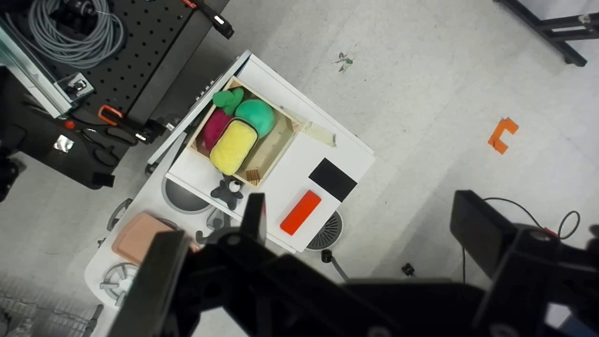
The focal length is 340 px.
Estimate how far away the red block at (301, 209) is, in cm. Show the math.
True size ≈ 9.2 cm
Edges: (284, 232), (315, 194)
Size in pixels = √((315 − 284)² + (232 − 194)²) = 49 px
Depth = focal length × true size ÷ size in pixels = 340 × 9.2 ÷ 49 = 63.8 cm
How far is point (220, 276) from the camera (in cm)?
11.2
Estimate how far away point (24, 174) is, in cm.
126.5
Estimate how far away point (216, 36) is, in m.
1.26
